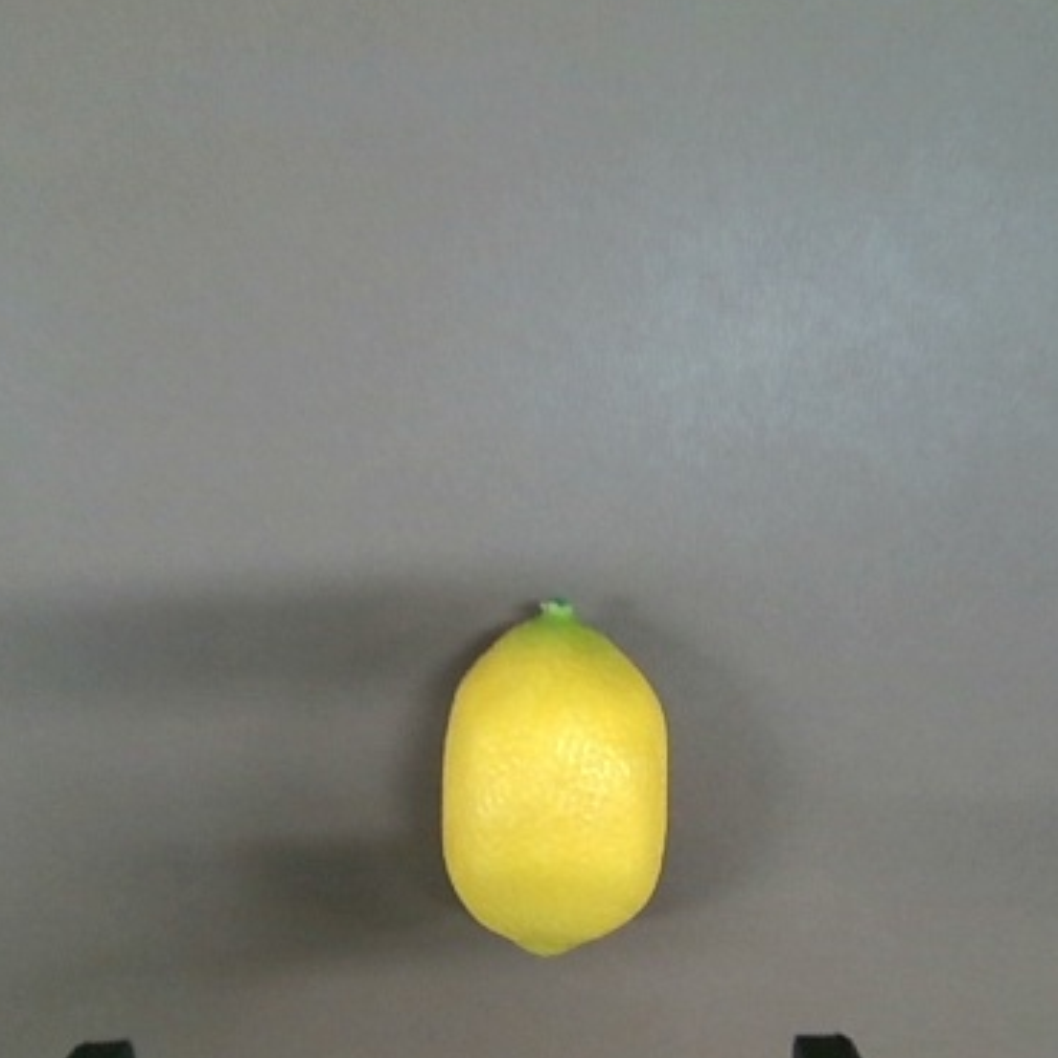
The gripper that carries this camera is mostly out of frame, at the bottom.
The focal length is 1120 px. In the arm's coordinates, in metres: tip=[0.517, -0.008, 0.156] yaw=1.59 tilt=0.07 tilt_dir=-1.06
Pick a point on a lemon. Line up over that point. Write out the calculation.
Lemon: at (556, 737)
Going straight down, the gripper lands at: (517, 833)
Gap right in the image ≈ 0.009 m
Gap up in the image ≈ 0.023 m
Image right, in the arm's axes = (cos(yaw), sin(yaw)) = (cos(1.59), sin(1.59)) = (-0.019, 1.000)
Image up, in the arm's axes = (-sin(yaw), cos(yaw)) = (-1.000, -0.019)
Move = gap right * image right + gap up * image up = 0.009 * (-0.019, 1.000) + 0.023 * (-1.000, -0.019) = (-0.023, 0.009) m
Goal = tip + move = (0.517, -0.008) + (-0.023, 0.009) = (0.494, 0.001) m
Distance to move = sqrt((-0.023)^2 + 0.009^2) = 0.025 m
Lined up before the move (within 0.02 m)? 0.025 >= 0.02, so no
